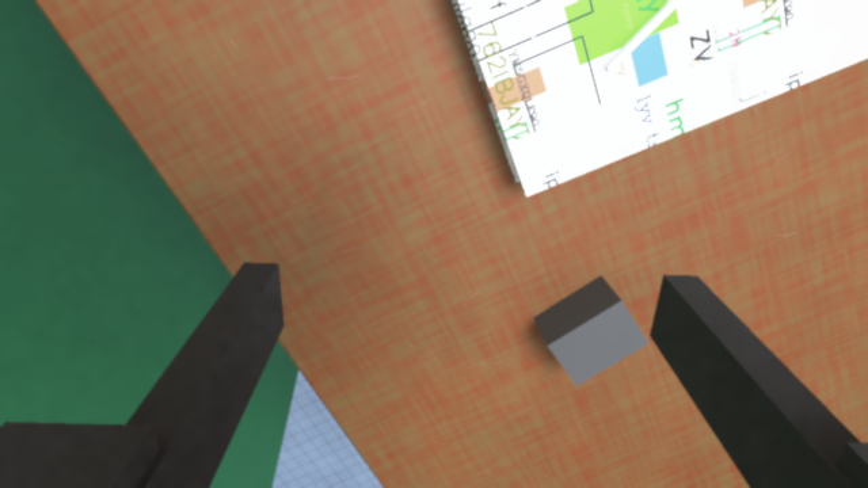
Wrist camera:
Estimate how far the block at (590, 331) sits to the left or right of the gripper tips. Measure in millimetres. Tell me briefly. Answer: 78 millimeters right.
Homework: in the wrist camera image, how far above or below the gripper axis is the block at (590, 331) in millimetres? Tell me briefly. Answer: Go 105 millimeters down.
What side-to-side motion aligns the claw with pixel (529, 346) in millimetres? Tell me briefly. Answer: Around 51 millimeters right.
